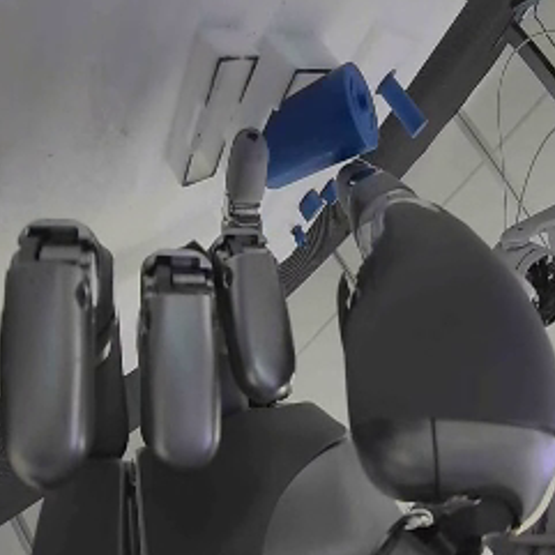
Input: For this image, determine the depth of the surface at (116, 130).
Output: around 9.7 centimetres
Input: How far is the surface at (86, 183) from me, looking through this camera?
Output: around 10.4 centimetres
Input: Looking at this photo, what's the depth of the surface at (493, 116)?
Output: around 122.7 centimetres
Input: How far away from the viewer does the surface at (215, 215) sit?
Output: around 20.4 centimetres
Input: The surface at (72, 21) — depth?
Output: around 5.9 centimetres
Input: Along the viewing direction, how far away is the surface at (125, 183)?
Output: around 12.1 centimetres
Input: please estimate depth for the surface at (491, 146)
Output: around 129.1 centimetres
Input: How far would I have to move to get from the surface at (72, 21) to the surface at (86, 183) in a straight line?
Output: around 5.4 centimetres
